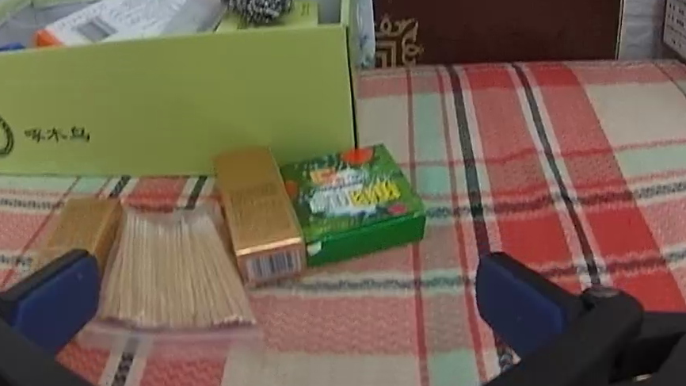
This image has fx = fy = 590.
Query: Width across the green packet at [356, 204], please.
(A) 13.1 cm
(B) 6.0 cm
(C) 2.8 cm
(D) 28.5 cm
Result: (B) 6.0 cm
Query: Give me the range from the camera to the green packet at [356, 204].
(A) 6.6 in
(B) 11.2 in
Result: (B) 11.2 in
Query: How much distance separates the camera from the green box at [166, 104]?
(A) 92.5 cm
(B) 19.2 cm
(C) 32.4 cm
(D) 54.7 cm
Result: (C) 32.4 cm
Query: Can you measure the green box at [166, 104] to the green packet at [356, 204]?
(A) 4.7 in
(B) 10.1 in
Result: (A) 4.7 in
